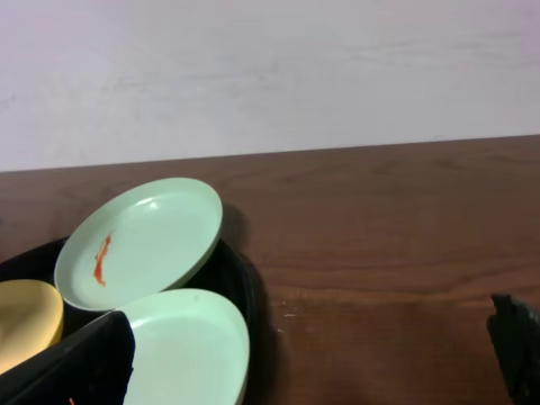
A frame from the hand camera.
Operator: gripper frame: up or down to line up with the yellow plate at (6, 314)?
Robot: down
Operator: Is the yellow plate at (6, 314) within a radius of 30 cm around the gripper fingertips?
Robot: No.
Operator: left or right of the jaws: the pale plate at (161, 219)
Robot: left
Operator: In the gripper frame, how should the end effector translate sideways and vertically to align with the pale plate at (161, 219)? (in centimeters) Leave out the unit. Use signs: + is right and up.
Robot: -16.5, -12.5
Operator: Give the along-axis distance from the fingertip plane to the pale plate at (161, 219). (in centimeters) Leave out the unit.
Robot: 30.4
